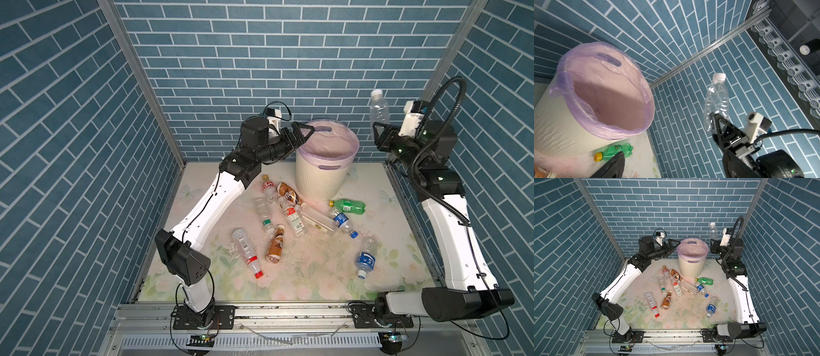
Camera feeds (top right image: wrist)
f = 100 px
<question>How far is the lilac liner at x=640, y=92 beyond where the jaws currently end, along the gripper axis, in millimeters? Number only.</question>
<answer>299</answer>
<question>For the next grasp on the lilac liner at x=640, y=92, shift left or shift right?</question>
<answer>left</answer>
